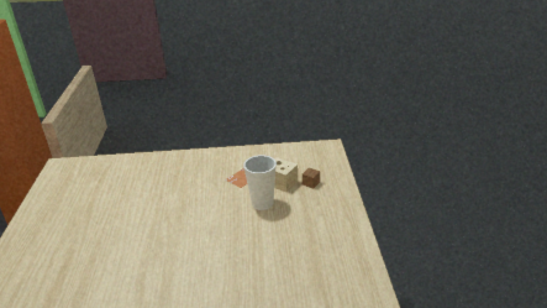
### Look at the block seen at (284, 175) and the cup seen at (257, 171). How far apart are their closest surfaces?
1.3 inches

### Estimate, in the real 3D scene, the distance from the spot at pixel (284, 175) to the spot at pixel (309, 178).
2.5 inches

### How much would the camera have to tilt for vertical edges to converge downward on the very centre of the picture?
57°

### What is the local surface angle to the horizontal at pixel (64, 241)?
0°

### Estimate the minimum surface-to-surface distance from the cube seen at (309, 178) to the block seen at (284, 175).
0.6 inches

